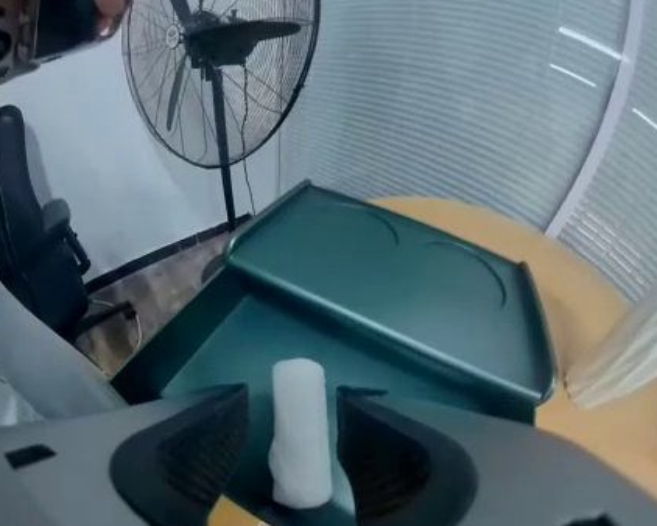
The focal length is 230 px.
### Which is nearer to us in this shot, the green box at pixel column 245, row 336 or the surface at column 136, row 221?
the green box at pixel column 245, row 336

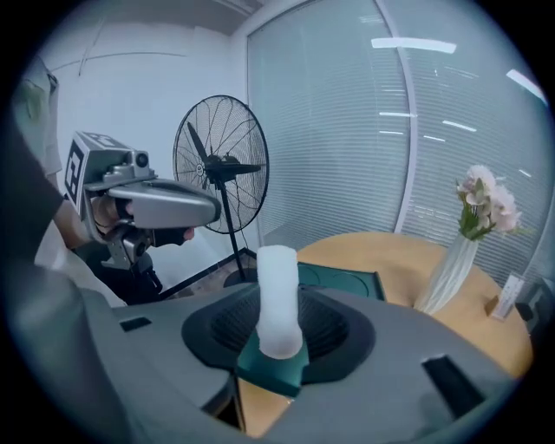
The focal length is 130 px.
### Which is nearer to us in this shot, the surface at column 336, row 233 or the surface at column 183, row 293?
the surface at column 336, row 233

